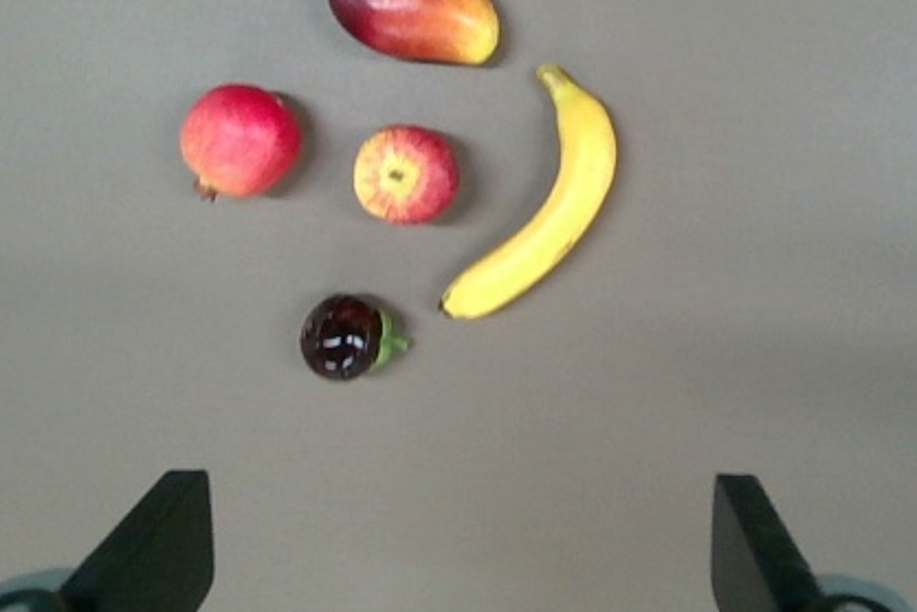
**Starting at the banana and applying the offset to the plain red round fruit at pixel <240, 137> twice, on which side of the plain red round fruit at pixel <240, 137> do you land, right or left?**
left

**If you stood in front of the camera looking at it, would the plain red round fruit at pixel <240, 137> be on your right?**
yes

